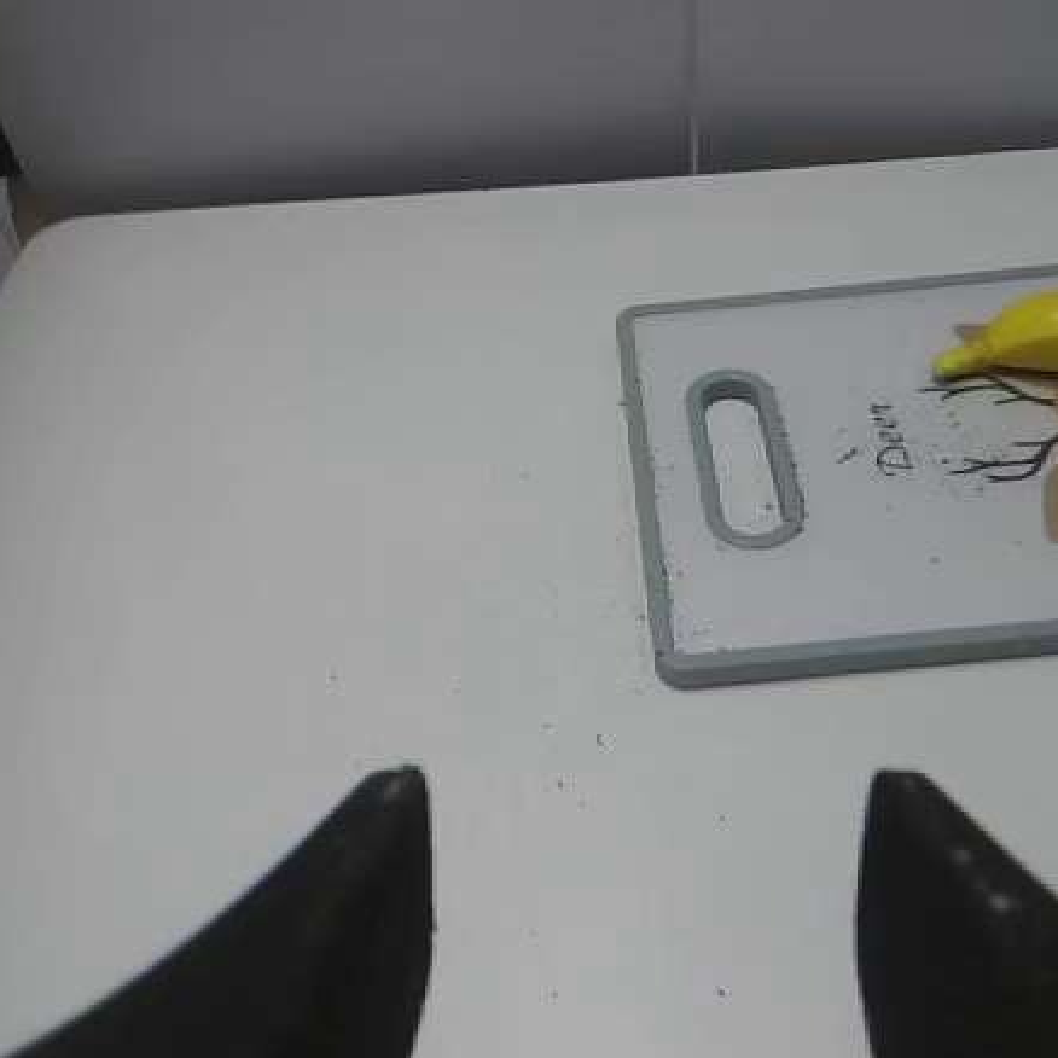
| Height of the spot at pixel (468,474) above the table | 0 millimetres |
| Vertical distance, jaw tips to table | 247 millimetres |
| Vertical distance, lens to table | 358 millimetres |
